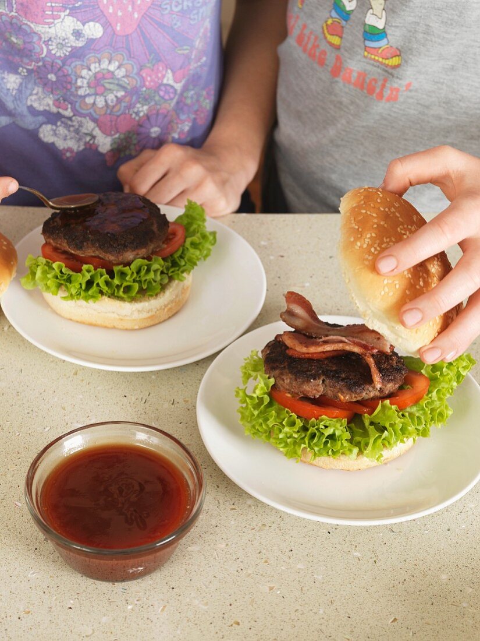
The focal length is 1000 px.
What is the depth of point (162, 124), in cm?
105.6
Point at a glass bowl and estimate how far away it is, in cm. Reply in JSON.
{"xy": [103, 556], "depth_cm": 59.0}
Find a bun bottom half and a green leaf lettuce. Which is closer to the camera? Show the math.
Bun bottom half: pixel (125, 308), depth ≈ 84.9 cm
Green leaf lettuce: pixel (338, 429), depth ≈ 69.8 cm
Compare the depths: 69.8 < 84.9
Answer: green leaf lettuce
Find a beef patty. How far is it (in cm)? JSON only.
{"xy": [332, 373], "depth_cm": 71.7}
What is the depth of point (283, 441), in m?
0.70
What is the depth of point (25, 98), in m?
0.98
